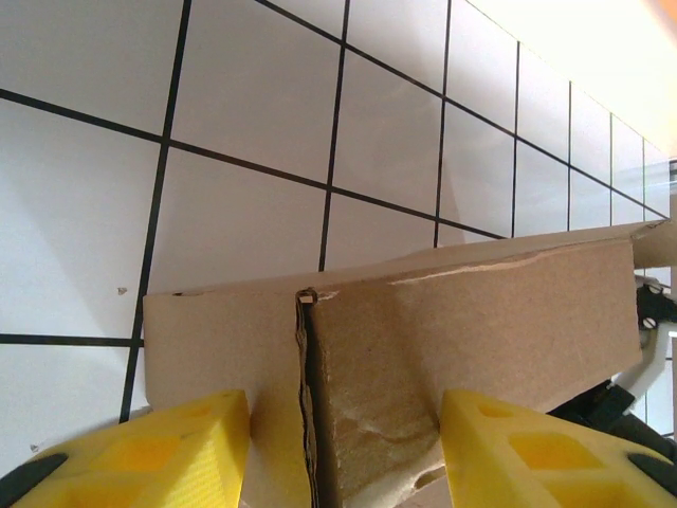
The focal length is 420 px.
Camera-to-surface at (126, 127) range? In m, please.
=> About 0.200 m
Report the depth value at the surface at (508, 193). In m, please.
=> About 0.377 m
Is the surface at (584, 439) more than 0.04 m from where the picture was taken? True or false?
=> True
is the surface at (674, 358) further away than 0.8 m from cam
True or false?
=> False
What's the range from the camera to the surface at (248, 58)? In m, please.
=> About 0.238 m
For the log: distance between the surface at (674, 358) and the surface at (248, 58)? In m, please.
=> About 0.670 m
